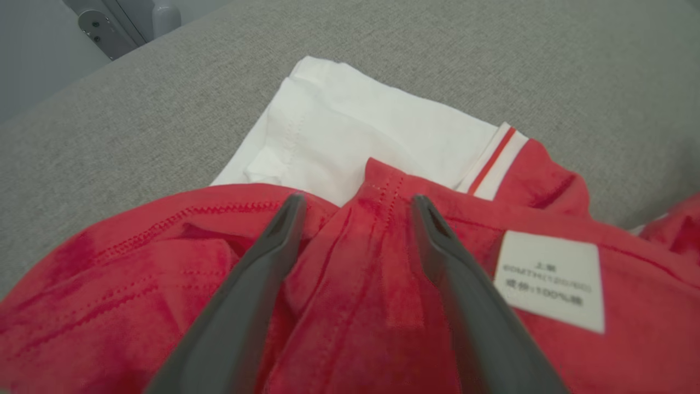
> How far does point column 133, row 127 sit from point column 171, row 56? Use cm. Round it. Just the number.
6
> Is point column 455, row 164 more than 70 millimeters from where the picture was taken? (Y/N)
Y
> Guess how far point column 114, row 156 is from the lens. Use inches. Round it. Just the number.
5
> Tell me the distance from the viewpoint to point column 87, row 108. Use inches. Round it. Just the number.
6
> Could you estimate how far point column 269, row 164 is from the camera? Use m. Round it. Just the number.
0.13
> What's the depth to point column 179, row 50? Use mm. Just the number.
172
